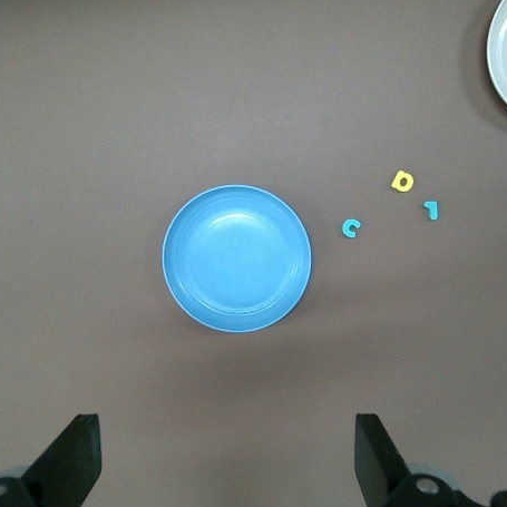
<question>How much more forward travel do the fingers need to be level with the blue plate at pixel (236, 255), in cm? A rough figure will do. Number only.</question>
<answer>43</answer>
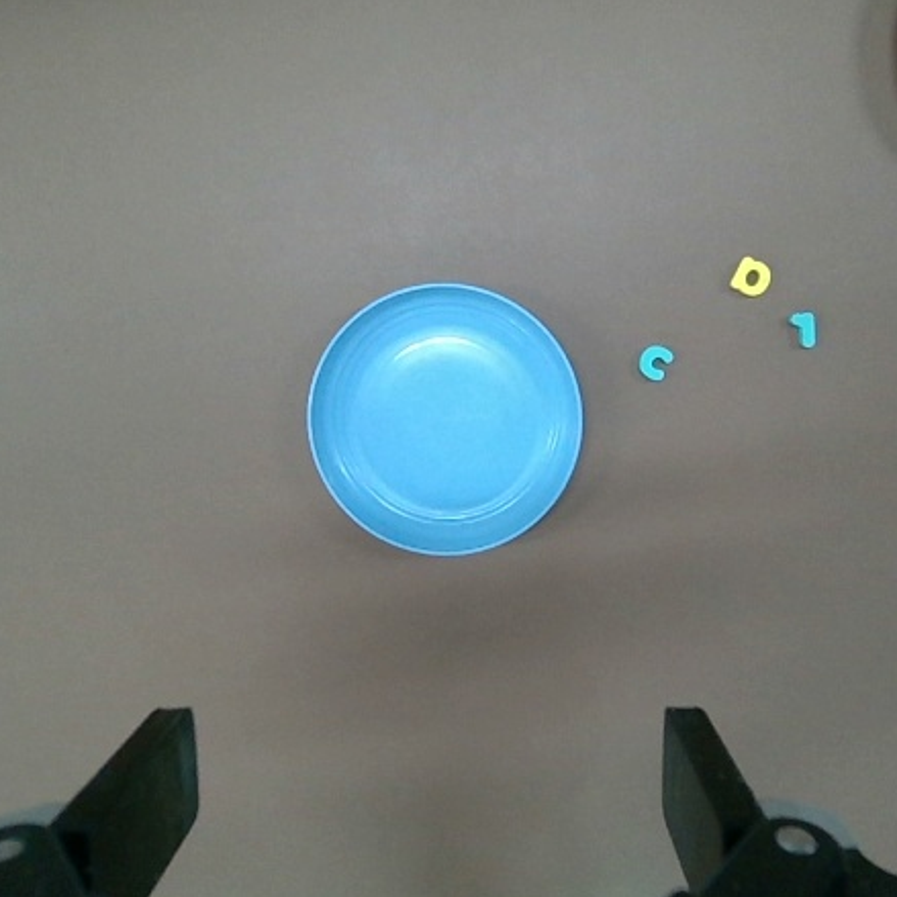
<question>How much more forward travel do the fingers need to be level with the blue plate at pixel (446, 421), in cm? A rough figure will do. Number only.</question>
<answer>43</answer>
